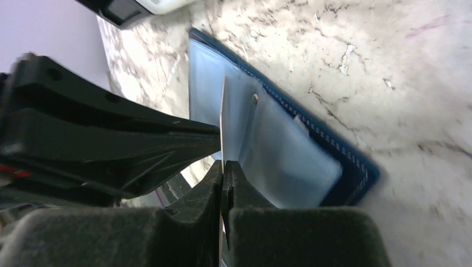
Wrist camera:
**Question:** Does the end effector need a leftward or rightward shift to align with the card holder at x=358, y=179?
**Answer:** right

